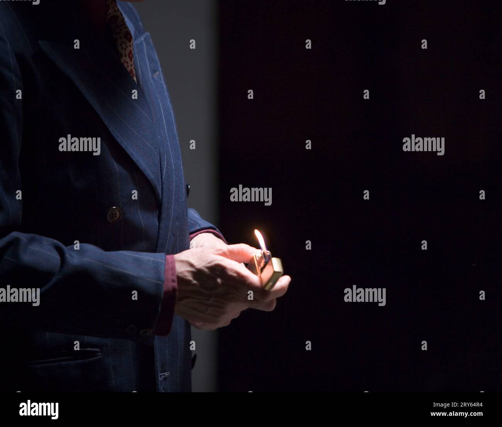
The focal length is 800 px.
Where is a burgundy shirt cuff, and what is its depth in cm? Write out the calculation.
Position in the image: (167, 298)
Endpoints: (163, 335), (172, 255)
Size in pixels = sqrt((172 - 163)^2 + (335 - 255)^2) = 81 px
Actual size ≈ 11.1 cm
Depth = focal length * actual size / size in pixels = 800 * 11.1 / 81 = 109.6 cm
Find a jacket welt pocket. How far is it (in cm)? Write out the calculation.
Position in the image: (68, 356)
Endpoints: (27, 363), (100, 351)
Size in pixels = sqrt((100 - 27)^2 + (363 - 351)^2) = 74 px
Actual size ≈ 10.5 cm
Depth = focal length * actual size / size in pixels = 800 * 10.5 / 74 = 113.5 cm
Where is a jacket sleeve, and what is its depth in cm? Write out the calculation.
Position in the image: (199, 223)
Endpoints: (188, 217), (222, 235)
Size in pixels = sqrt((222 - 188)^2 + (235 - 217)^2) = 38 px
Actual size ≈ 6.5 cm
Depth = focal length * actual size / size in pixels = 800 * 6.5 / 38 = 136.8 cm
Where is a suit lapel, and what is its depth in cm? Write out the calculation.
Position in the image: (111, 96)
Endpoints: (67, 36), (160, 199)
Size in pixels = sqrt((160 - 67)^2 + (199 - 36)^2) = 188 px
Actual size ≈ 26.9 cm
Depth = focal length * actual size / size in pixels = 800 * 26.9 / 188 = 114.5 cm
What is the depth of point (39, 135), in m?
1.089
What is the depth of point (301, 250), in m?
1.560
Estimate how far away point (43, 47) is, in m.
1.089
